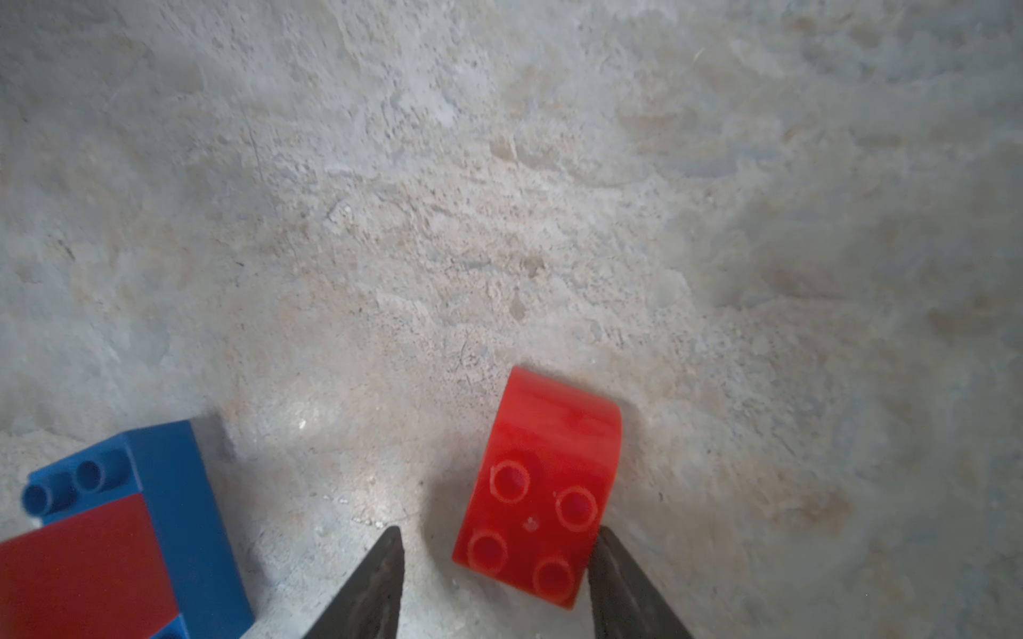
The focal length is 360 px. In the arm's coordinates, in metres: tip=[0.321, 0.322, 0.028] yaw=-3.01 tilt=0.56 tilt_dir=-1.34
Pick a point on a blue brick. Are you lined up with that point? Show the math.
Blue brick: pixel (166, 487)
Going straight down, the gripper lands at: (498, 542)
Error right in the image ~ -0.095 m
Error up in the image ~ 0.009 m
Image right, in the arm's axes = (cos(yaw), sin(yaw)) = (cos(-3.01), sin(-3.01)) = (-0.991, -0.131)
Image up, in the arm's axes = (-sin(yaw), cos(yaw)) = (0.131, -0.991)
Move = error right * image right + error up * image up = -0.095 * (-0.991, -0.131) + 0.009 * (0.131, -0.991) = (0.095, 0.004) m
New position = tip + move = (0.321, 0.322) + (0.095, 0.004) = (0.416, 0.326) m
Length of the move = sqrt(0.095**2 + 0.004**2) = 0.095 m
Lined up (within 0.02 m)? 0.095 >= 0.02, so no
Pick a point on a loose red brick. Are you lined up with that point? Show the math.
Loose red brick: pixel (540, 487)
Going straight down, the gripper lands at: (498, 542)
Error right in the image ~ 0.010 m
Error up in the image ~ 0.016 m
Image right, in the arm's axes = (cos(yaw), sin(yaw)) = (cos(-3.01), sin(-3.01)) = (-0.991, -0.131)
Image up, in the arm's axes = (-sin(yaw), cos(yaw)) = (0.131, -0.991)
Move = error right * image right + error up * image up = 0.010 * (-0.991, -0.131) + 0.016 * (0.131, -0.991) = (-0.008, -0.017) m
New position = tip + move = (0.321, 0.322) + (-0.008, -0.017) = (0.313, 0.305) m
Length of the move = sqrt((-0.008)**2 + (-0.017)**2) = 0.019 m
Lined up (within 0.02 m)? 0.019 < 0.02, so yes
